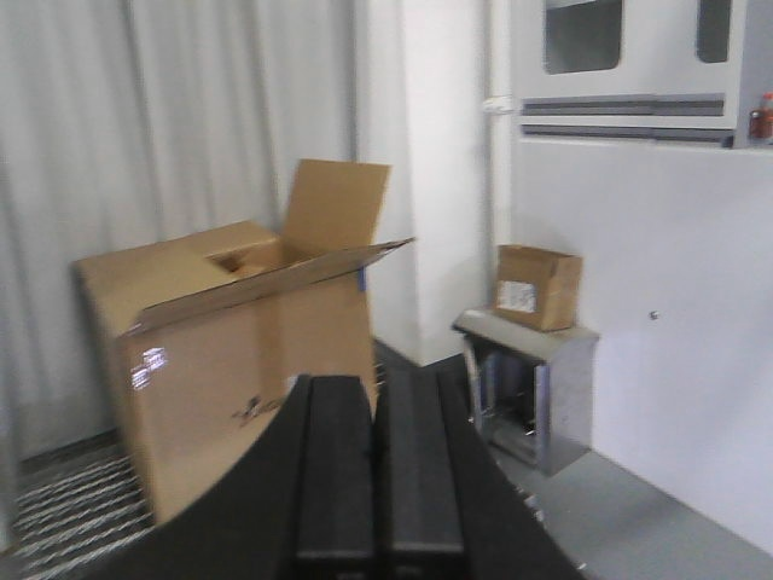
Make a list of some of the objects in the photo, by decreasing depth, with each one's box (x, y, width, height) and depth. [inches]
- small brown cardboard box: [494, 245, 88, 86]; 62.0 in
- gray metal stand: [453, 309, 146, 165]; 61.0 in
- white curtain: [0, 0, 355, 458]; 60.4 in
- small brown cardboard box: [75, 160, 332, 363]; 42.7 in

